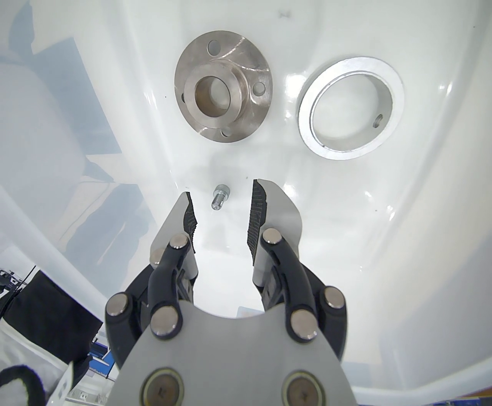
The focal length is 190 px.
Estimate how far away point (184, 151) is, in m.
0.14
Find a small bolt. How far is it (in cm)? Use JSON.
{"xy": [217, 195], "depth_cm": 14.3}
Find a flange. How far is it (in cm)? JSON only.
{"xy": [246, 73], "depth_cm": 8.8}
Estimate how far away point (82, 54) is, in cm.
11.2
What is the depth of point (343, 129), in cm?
10.3
